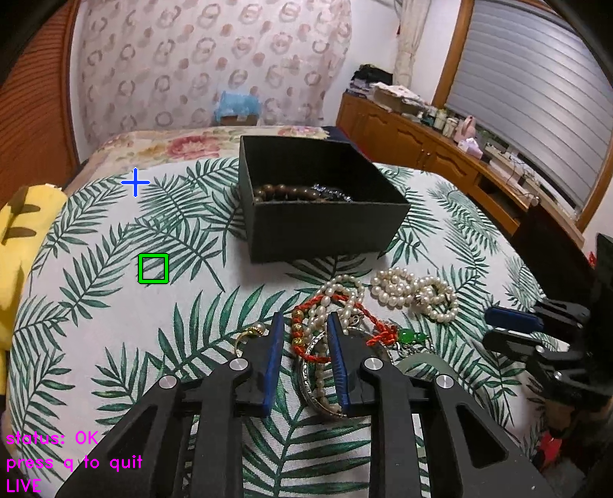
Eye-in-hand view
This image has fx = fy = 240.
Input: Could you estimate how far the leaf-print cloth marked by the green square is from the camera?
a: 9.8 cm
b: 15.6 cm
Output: b
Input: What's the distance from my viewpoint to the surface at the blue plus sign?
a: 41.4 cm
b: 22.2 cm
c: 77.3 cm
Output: b
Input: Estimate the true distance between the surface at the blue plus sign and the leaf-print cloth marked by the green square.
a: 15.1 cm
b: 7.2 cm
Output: a
